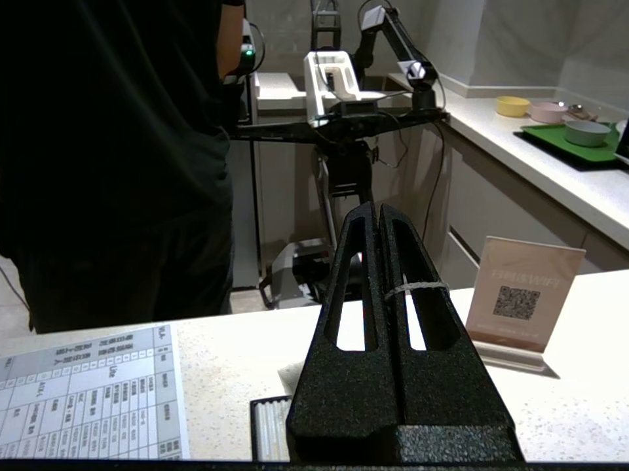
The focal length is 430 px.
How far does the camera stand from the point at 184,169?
0.647 m

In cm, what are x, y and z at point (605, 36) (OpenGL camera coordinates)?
(99.9, 68.7, -141.3)

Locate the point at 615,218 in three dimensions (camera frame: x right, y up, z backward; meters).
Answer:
(0.594, 0.034, -0.805)

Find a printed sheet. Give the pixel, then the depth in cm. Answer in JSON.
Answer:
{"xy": [51, 392], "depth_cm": 46.3}

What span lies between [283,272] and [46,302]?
3.383 ft

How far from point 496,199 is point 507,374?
84.6cm

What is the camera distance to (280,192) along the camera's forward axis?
1.818 m

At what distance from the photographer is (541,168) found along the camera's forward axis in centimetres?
101.1

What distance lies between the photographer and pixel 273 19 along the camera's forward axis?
1.753 meters

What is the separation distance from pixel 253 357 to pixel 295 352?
4.8cm

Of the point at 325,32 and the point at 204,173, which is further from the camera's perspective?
the point at 325,32

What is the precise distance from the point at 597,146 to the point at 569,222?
0.320m

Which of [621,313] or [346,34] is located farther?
[346,34]

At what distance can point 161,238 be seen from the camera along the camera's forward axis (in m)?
0.671

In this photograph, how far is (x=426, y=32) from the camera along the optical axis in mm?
1904

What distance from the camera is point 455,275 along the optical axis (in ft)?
4.966

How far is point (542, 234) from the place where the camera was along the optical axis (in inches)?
40.61

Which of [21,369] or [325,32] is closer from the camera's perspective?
[21,369]

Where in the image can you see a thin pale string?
(417, 286)
